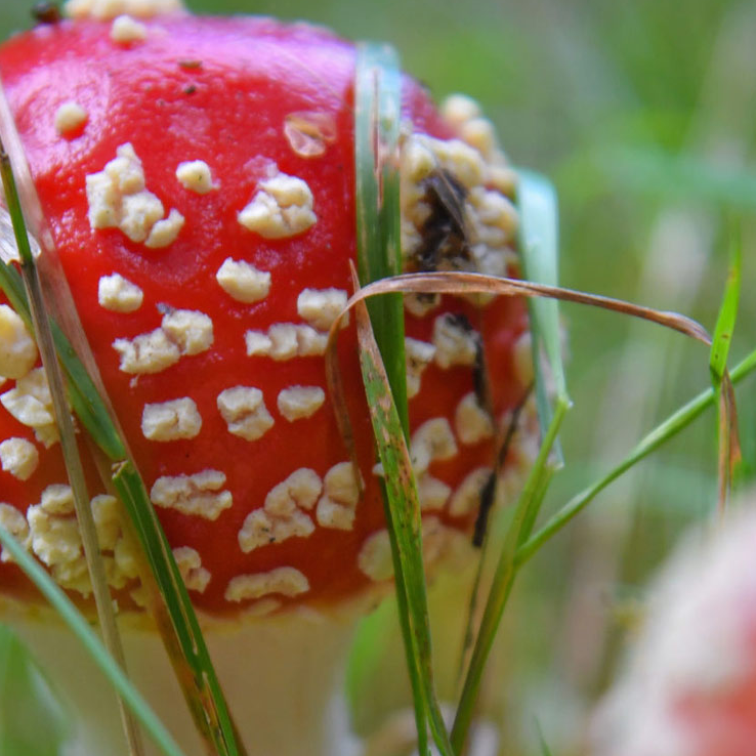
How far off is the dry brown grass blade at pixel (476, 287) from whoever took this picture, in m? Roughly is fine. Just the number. 0.16
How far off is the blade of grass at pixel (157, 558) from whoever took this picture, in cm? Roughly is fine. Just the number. 16
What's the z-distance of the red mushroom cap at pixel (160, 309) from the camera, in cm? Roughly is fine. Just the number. 16
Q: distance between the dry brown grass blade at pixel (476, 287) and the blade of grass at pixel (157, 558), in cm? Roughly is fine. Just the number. 4
